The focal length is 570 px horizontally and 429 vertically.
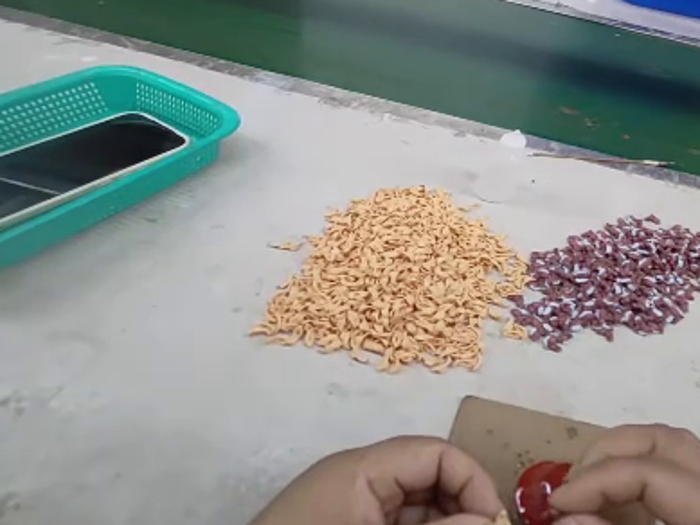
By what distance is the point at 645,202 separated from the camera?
0.477 m

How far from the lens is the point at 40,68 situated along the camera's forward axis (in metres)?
0.581

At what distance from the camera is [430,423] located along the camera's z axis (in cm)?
38.3

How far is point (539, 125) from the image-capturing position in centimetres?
55.4

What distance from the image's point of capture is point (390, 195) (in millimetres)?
469

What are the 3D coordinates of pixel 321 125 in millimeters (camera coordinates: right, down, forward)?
(-30, -161, 528)

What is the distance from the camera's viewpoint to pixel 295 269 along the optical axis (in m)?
0.441

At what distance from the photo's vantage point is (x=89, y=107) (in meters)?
0.515

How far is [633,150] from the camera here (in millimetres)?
531

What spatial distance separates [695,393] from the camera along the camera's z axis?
1.252ft

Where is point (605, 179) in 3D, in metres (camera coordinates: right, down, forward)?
(0.230, -0.090, 0.492)

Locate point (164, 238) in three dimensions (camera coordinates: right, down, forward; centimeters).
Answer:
(-12.3, -2.8, 46.0)
